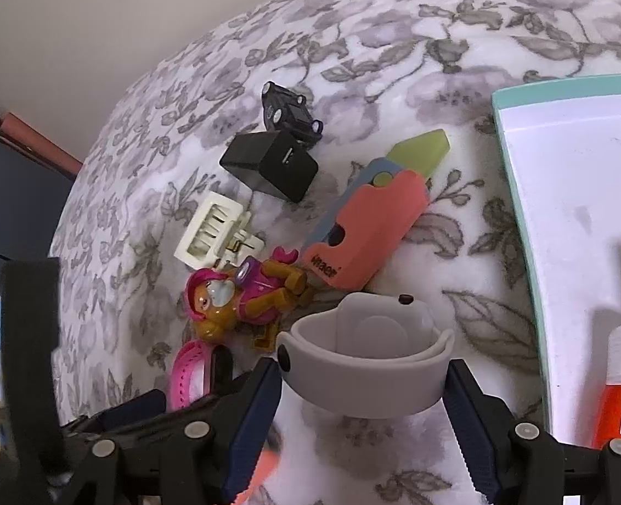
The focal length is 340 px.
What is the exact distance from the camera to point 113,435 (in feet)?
0.358

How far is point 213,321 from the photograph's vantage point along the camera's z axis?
7.17 inches

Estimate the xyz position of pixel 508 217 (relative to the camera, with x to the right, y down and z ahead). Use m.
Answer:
(0.093, -0.018, 0.140)

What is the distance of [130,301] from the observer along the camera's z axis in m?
0.287

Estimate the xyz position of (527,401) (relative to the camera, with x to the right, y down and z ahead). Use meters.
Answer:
(0.088, 0.061, 0.108)

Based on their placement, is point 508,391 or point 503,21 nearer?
point 508,391

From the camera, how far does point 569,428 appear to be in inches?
3.60

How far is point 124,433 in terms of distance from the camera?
0.110 metres

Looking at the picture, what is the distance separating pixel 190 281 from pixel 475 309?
0.503 ft

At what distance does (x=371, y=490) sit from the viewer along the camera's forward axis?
0.419ft

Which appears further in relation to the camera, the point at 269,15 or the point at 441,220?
the point at 269,15

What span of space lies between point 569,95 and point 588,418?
15.4 cm

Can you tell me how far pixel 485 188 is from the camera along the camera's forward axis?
0.151 m

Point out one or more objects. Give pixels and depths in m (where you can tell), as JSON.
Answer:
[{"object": "grey watch band", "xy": [368, 355]}, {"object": "cloth", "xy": [407, 54], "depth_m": 0.211}, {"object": "small black toy car", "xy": [292, 111], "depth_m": 0.215}, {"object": "white tray", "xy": [599, 174], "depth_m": 0.116}, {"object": "green blade", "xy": [374, 224], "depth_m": 0.155}]

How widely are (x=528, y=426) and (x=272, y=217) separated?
18.7 centimetres

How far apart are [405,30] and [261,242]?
0.665ft

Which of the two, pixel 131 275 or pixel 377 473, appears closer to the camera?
pixel 377 473

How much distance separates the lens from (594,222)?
4.44 inches
